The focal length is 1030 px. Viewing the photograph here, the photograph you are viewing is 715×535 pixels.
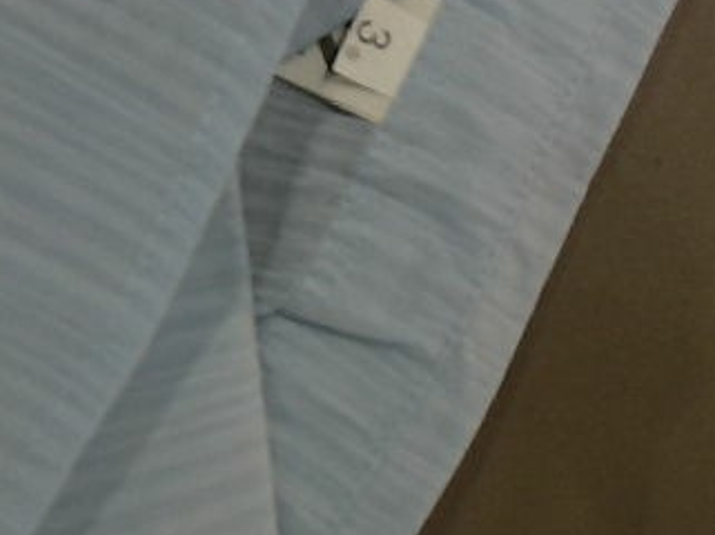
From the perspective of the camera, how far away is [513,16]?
182 mm

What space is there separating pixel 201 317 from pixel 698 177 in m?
0.097

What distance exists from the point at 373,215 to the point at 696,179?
0.064m

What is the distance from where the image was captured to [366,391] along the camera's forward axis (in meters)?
0.183

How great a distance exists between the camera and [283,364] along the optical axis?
0.181m

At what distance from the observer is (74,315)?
0.572 feet

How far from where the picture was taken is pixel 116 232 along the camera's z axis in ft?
0.572

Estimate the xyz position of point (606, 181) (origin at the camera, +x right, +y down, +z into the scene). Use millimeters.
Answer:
(47, -16, 191)

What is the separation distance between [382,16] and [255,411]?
0.072 meters

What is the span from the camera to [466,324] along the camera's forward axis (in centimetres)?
18.4

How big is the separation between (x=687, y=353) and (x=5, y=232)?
12.5cm

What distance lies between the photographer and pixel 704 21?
190mm

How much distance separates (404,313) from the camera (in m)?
0.182

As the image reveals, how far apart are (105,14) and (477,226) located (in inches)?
2.82

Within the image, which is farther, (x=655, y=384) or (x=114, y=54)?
(x=655, y=384)

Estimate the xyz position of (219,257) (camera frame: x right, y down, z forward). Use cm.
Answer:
(-2.3, -0.2, 17.7)

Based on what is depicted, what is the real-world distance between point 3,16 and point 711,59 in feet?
0.412

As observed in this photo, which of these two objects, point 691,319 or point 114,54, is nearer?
point 114,54

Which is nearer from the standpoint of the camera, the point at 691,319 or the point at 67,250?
the point at 67,250

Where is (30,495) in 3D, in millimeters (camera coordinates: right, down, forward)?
(-53, 37, 175)

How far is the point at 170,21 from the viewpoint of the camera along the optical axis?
0.172 meters
